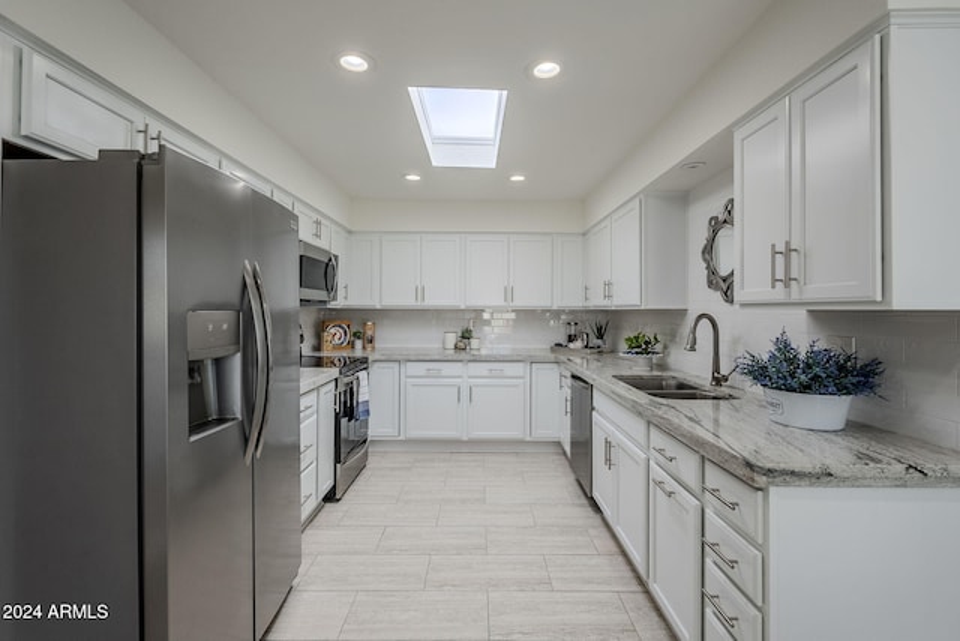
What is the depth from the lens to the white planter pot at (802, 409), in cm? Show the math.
Edge pixels: (765, 402), (850, 410)
Real size across the view ≈ 28.4 cm
Apparent size = √((850 - 765)² + (410 - 402)²) = 85 px
Focal length ≈ 430 px
Depth = focal length · real size / apparent size = 430 · 28.4 / 85 = 143.7 cm
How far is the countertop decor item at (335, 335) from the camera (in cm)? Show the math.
Edge pixels: (335, 319), (335, 351)
Real size across the view ≈ 33.0 cm
Apparent size = 351 - 319 = 32 px
Depth = focal length · real size / apparent size = 430 · 33.0 / 32 = 443.4 cm
